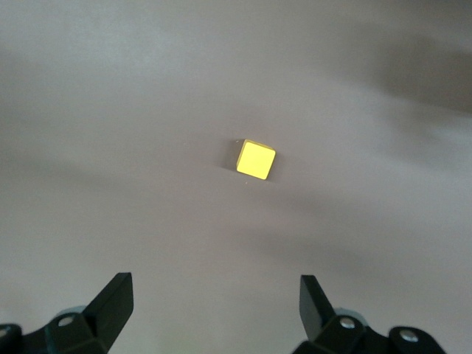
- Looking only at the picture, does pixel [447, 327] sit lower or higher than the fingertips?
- lower
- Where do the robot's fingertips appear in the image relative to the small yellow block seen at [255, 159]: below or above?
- below
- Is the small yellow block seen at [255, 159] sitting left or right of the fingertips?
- right
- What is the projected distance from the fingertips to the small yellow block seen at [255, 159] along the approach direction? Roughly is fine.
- 30 centimetres
